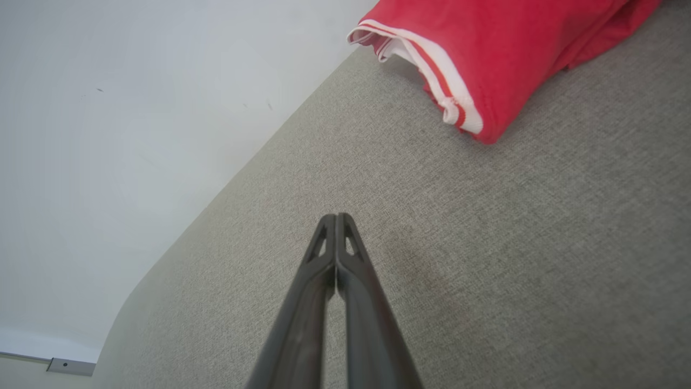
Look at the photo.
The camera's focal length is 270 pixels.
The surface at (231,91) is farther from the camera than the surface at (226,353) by 30.5 cm.
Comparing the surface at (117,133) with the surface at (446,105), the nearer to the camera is the surface at (446,105).
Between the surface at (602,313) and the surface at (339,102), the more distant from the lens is the surface at (339,102).
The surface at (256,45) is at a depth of 46.8 cm.
